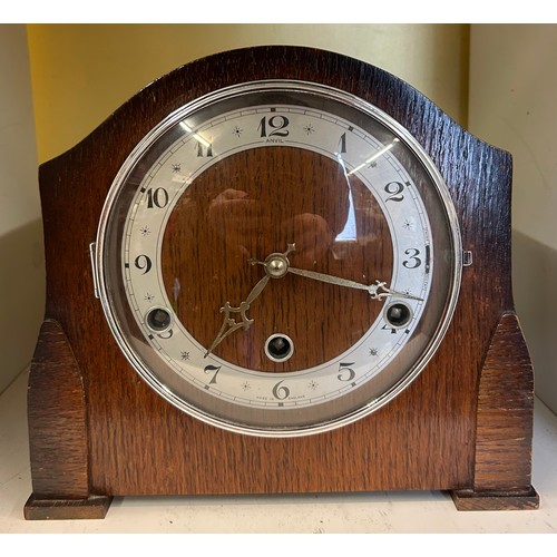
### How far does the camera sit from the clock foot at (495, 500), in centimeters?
68.8 centimeters

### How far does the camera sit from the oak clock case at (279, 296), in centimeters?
67.7 centimeters

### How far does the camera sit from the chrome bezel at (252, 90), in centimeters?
65.7 centimeters

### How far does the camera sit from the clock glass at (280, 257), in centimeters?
66.8 centimeters

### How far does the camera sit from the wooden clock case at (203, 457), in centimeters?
68.7 centimeters

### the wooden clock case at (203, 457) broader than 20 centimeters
yes

